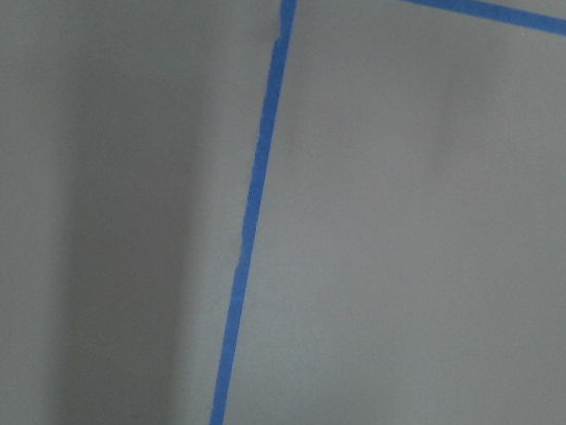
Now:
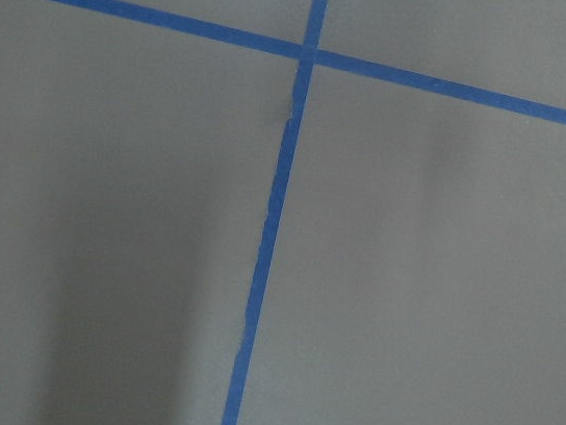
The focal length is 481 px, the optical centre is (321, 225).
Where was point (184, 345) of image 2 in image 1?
[187, 260]
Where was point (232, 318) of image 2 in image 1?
[230, 235]
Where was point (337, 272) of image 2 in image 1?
[328, 191]
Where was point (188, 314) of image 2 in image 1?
[189, 232]
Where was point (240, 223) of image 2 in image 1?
[233, 145]
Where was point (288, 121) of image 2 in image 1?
[276, 41]
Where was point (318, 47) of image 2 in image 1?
out of view
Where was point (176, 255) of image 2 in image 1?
[174, 177]
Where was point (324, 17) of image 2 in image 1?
out of view
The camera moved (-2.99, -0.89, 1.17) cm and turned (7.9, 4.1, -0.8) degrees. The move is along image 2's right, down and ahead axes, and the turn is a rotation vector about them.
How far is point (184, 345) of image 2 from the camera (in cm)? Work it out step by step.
In image 1: (187, 260)
Lens distortion: small
Without the rotation = (187, 260) rotated by (-7.9, -4.1, 0.8) degrees = (145, 327)
Shift in x = 145 - 184 = -39 px
Pixels from centre = 145 - 321 = -176 px
Depth = (focal length · move right - pixels from centre · move ahead) / shift = (481 · (-2.99) - (-176) · 1.17) / (-39) = (-1438.19 - (-205.92)) / (-39) = -1232.27 / (-39) = 31.6 cm
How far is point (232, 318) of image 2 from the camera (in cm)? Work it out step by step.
In image 1: (230, 235)
Lens distortion: small
Without the rotation = (230, 235) rotated by (-7.9, -4.1, 0.8) degrees = (192, 301)
Shift in x = 192 - 232 = -40 px
Pixels from centre = 192 - 321 = -129 px
Depth = (focal length · move right - pixels from centre · move ahead) / shift = (481 · (-2.99) - (-129) · 1.17) / (-40) = (-1438.19 - (-150.93)) / (-40) = -1287.26 / (-40) = 32.2 cm
